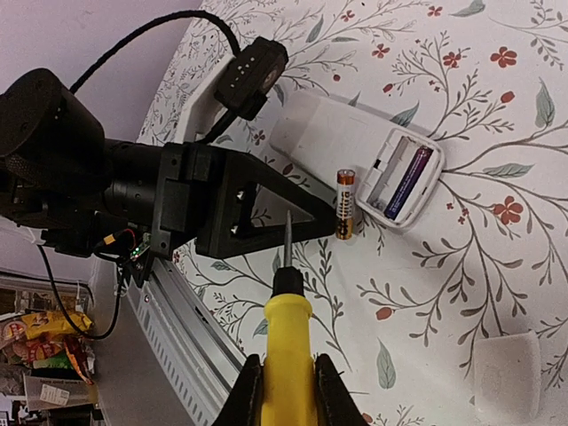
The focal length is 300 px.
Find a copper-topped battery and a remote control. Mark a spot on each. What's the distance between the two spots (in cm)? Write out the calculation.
Copper-topped battery: at (344, 205), depth ≈ 17.7 cm
Remote control: at (342, 146), depth ≈ 19.0 cm
Offset in the image plane ≈ 3.8 cm
Depth offset = 19.0 − 17.7 = 1.3 cm
Straight-line distance = √(offset in the image plane² + depth offset²) = √(3.8² + 1.3²) = 4.0 cm
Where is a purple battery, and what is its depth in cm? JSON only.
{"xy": [407, 183], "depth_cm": 15.8}
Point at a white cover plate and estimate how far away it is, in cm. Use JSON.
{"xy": [507, 377], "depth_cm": 10.8}
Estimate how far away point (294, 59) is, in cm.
26.4
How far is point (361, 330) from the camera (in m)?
0.173
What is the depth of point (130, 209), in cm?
18.1
